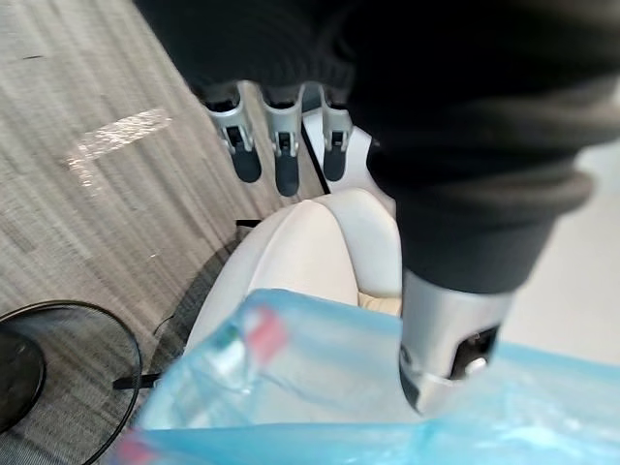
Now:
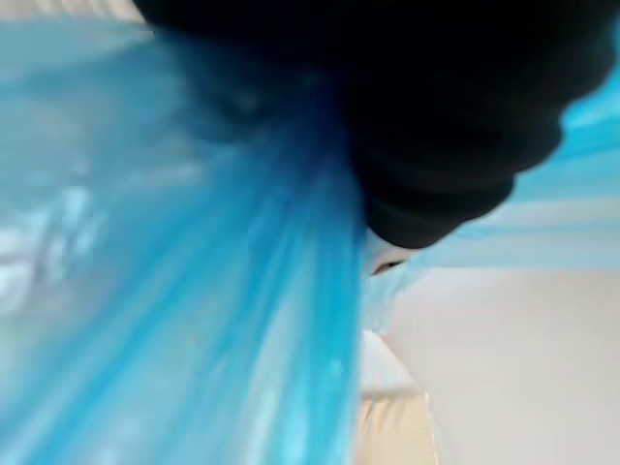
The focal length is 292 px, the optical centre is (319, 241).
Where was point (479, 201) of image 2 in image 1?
on the gripper
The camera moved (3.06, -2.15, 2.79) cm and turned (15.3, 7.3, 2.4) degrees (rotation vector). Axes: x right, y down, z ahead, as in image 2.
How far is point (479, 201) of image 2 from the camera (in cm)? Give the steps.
Match in image 1: it moves with the camera, so can't triangulate
Depth by eye ≈ 6.7 cm
